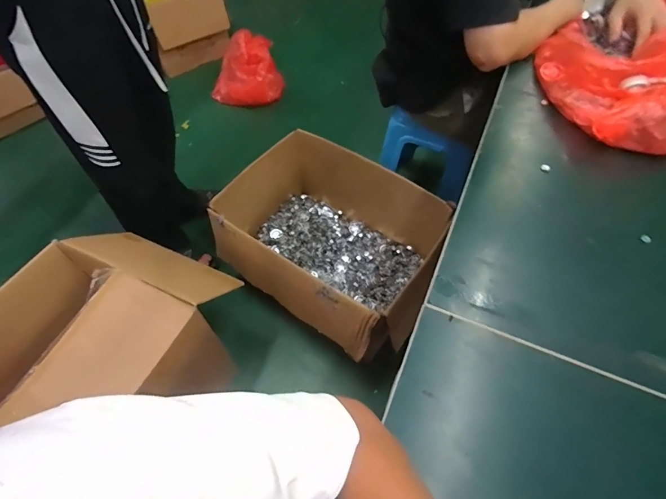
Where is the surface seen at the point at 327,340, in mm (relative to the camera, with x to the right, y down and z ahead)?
(-15, 263, 1072)

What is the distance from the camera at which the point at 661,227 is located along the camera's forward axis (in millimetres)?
505

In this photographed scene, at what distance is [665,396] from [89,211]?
173.1 centimetres

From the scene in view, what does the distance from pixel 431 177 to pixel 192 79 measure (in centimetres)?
142.2

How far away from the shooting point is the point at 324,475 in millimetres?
278

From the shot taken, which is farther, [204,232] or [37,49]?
[204,232]

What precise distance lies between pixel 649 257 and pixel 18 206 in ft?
6.661

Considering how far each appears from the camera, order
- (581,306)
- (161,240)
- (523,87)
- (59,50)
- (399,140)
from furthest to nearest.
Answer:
1. (161,240)
2. (399,140)
3. (59,50)
4. (523,87)
5. (581,306)

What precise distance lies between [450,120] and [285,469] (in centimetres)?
99.7

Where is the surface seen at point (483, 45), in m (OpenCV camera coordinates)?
(0.270, -0.367, 0.666)

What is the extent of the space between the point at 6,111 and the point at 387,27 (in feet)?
5.700

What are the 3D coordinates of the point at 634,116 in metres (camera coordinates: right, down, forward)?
(0.442, -0.194, 0.543)

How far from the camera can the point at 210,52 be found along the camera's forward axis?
79.12 inches

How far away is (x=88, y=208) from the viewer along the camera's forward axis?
4.812 ft

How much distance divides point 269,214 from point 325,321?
49.0 centimetres

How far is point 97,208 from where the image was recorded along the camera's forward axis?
4.871ft

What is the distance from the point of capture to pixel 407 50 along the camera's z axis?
0.944m

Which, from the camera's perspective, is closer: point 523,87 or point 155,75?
point 523,87

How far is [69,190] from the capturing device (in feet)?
4.855

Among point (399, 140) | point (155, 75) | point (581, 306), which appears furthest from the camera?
point (399, 140)

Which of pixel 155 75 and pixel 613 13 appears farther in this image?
pixel 155 75

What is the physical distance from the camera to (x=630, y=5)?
69.2 cm

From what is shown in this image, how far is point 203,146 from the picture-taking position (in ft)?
5.852
